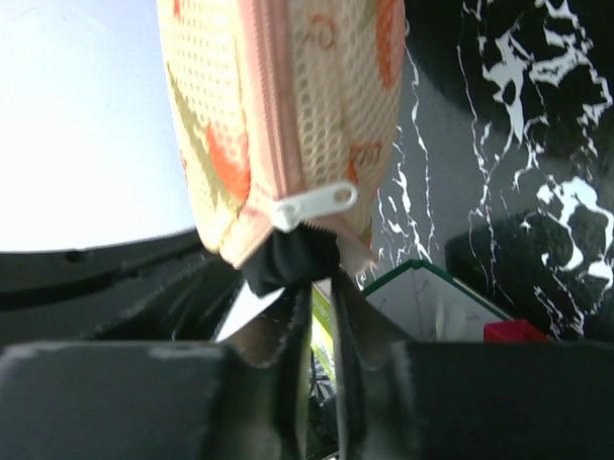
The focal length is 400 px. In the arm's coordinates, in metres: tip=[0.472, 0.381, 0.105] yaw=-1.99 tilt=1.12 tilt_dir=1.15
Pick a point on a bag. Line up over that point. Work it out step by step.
Bag: at (292, 87)
Spot straight below the gripper: (505, 196)
Offset right in the picture ~ -0.005 m
Offset up in the picture ~ 0.075 m
Picture right, in the arm's axes = (cos(yaw), sin(yaw)) = (cos(-1.99), sin(-1.99)) = (-0.407, -0.913)
Picture up, in the arm's axes = (-sin(yaw), cos(yaw)) = (0.913, -0.407)
Move = offset right * picture right + offset up * picture up = -0.005 * (-0.407, -0.913) + 0.075 * (0.913, -0.407) = (0.071, -0.026) m
Goal = tip + move = (0.472, 0.381) + (0.071, -0.026) = (0.543, 0.355) m
Length of the move = sqrt(0.071**2 + (-0.026)**2) = 0.076 m
Lined up to begin with (within 0.02 m)? 0.076 >= 0.02, so no
